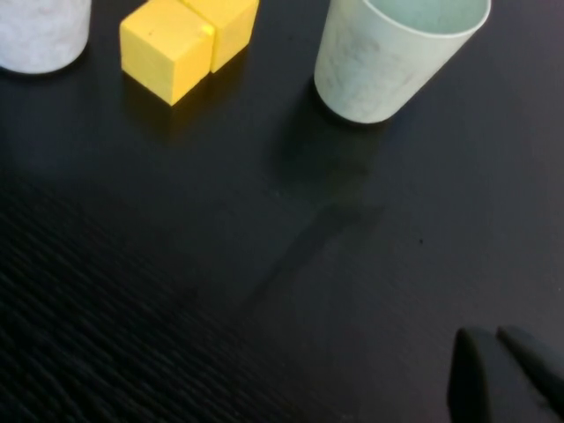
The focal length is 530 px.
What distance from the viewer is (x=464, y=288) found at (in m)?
0.312

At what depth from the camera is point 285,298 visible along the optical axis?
281 mm

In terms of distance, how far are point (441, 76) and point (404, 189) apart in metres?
0.106

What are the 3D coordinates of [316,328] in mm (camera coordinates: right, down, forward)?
(22, 58, 278)

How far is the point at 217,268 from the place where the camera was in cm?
27.8

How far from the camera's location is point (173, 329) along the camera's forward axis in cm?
25.9

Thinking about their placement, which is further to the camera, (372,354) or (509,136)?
(509,136)

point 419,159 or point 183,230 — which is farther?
point 419,159

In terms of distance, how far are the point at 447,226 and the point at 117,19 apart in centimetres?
23.8

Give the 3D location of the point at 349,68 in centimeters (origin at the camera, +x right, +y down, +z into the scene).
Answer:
(4.2, -8.4, 30.1)

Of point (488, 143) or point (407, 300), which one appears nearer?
point (407, 300)

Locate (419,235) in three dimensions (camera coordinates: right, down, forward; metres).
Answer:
(0.087, 0.011, 0.320)

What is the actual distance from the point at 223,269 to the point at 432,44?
0.504 feet

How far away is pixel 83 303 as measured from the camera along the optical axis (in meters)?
0.254

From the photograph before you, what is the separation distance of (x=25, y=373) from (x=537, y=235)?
0.303 metres

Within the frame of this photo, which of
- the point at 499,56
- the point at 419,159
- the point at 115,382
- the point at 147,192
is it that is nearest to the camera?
the point at 115,382

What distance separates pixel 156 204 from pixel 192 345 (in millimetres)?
78

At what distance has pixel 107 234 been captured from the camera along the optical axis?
27.1 cm

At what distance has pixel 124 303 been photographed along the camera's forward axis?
10.18 inches

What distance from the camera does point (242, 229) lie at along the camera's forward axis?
29.1 cm

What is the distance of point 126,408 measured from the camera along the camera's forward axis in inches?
9.44

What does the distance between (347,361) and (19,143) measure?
0.204 metres

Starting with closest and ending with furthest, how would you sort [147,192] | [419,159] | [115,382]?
1. [115,382]
2. [147,192]
3. [419,159]
